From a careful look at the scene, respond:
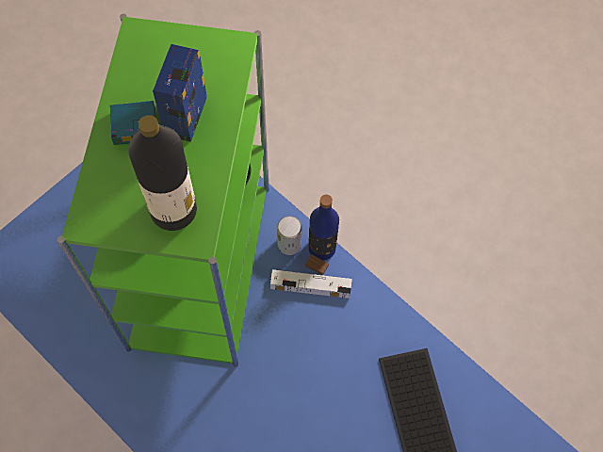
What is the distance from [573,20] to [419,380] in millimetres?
2270

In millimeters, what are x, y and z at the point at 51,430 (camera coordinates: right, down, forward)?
(-889, 729, 3071)

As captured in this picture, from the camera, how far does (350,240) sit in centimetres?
338.4

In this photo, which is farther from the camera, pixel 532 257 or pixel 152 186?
pixel 532 257

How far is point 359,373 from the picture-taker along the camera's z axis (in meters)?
2.23

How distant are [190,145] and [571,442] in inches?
80.70

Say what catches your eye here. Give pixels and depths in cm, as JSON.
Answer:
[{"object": "box", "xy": [128, 120], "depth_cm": 166.3}, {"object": "block", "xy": [317, 265], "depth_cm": 233.4}]

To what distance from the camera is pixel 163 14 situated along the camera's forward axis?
3818 mm

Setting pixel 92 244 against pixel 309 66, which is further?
pixel 309 66

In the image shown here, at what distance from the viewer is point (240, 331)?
2258 millimetres

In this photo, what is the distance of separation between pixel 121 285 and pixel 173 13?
2.29 m

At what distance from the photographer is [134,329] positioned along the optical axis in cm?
225.8

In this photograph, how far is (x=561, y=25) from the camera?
3.82 metres

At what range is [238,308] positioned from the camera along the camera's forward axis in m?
2.28

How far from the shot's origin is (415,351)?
2.24 metres

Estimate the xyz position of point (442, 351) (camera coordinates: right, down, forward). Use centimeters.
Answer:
(36.8, 32.9, 225.8)

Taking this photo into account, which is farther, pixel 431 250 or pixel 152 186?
pixel 431 250

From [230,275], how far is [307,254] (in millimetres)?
353
